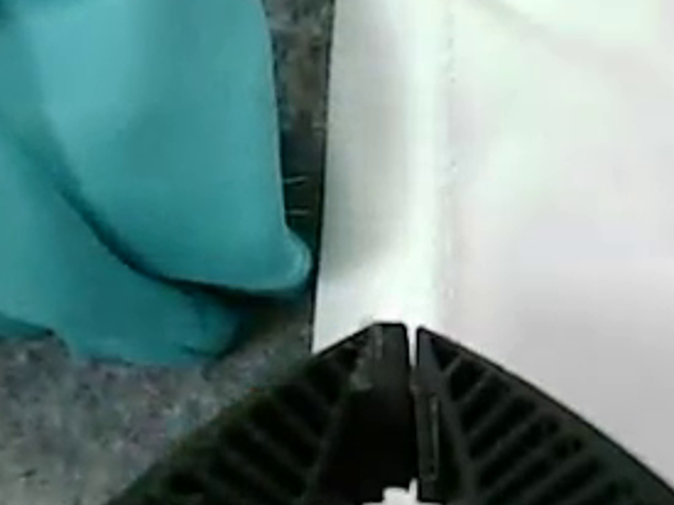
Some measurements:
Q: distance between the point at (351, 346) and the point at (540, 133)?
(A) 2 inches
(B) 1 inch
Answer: (A) 2 inches
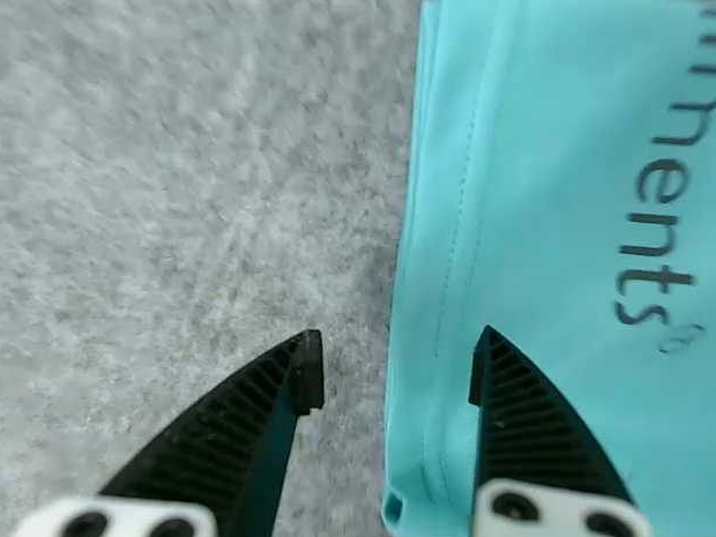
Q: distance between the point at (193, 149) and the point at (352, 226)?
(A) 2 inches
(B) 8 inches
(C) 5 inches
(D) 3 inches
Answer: (A) 2 inches
